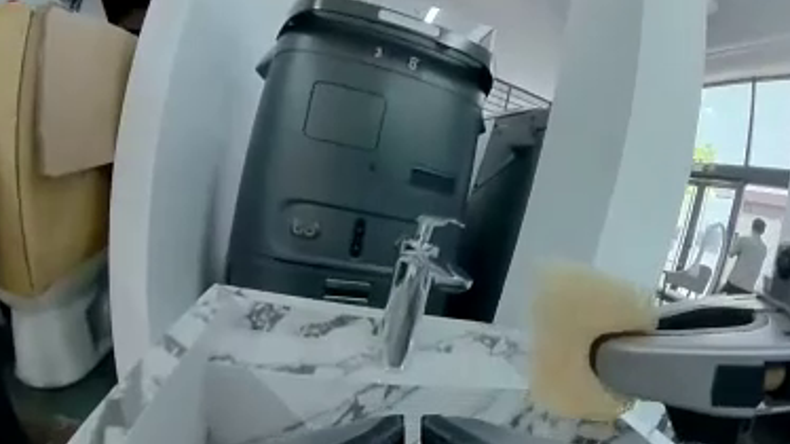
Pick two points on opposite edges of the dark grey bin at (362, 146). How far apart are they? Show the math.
Physical size ≈ 52.6 cm
Opposite edges: (251, 133), (469, 177)
Apparent size = √((469 - 251)² + (177 - 133)²) = 222 px
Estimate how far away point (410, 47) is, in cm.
64.0
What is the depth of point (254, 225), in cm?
67.4
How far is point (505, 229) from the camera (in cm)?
102.3
